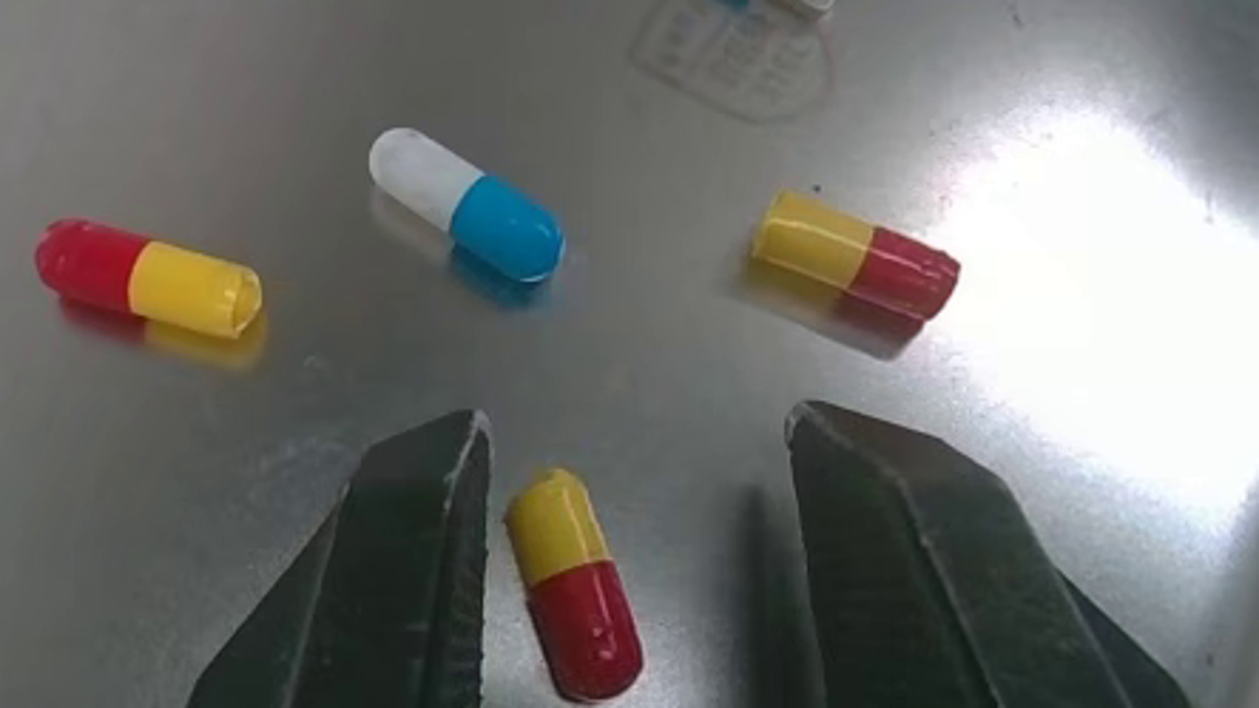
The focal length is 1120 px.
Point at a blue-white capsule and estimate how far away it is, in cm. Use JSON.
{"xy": [515, 234], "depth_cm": 11.2}
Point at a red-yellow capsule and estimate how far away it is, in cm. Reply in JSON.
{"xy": [578, 604], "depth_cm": 9.7}
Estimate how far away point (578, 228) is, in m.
0.118
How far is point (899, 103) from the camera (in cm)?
13.0
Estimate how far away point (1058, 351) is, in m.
0.116
